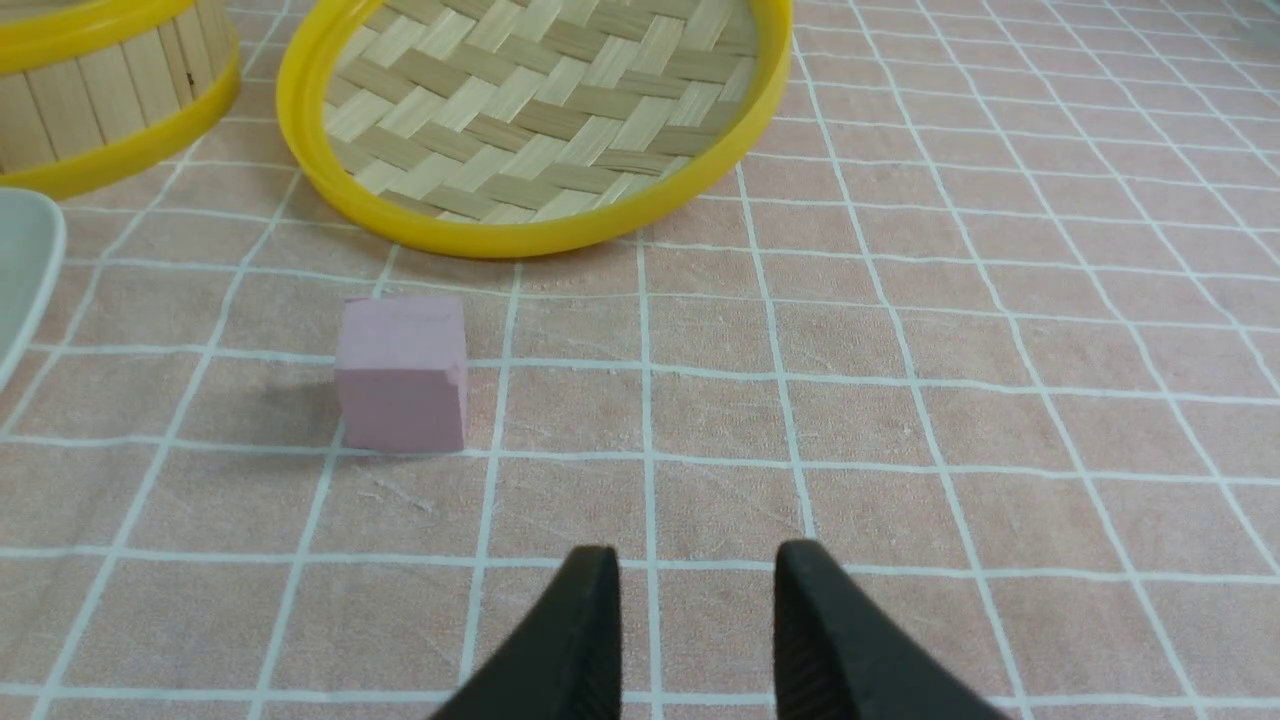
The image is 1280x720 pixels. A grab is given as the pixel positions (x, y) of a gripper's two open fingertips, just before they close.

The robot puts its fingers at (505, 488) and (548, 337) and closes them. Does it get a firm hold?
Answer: No

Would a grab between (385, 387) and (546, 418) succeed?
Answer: No

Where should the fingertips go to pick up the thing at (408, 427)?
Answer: [[314, 395], [502, 393]]

